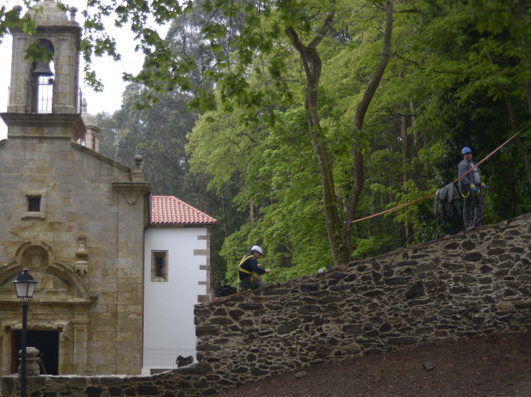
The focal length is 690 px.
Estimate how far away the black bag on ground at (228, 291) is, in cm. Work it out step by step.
Edges: (218, 291), (237, 289)
Actual size: about 39.3 cm
Size in the image = sqrt((237 - 218)^2 + (291 - 289)^2) = 19 px
Distance = focal length * actual size / size in the image = 690 * 39.3 / 19 = 1427.2 cm
